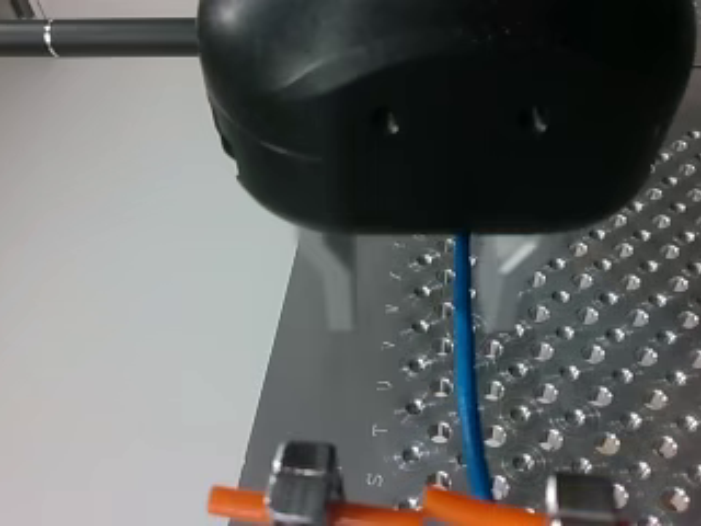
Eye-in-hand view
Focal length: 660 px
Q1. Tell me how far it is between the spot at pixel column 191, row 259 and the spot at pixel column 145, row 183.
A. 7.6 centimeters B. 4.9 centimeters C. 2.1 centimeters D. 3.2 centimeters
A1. A

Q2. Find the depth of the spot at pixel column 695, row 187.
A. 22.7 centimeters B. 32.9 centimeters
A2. B

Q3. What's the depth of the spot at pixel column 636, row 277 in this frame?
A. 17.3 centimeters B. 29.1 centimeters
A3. B

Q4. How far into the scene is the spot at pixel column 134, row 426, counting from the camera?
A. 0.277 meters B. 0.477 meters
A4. A

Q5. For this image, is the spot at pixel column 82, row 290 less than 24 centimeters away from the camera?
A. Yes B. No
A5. B

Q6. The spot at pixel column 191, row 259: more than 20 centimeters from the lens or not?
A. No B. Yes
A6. B

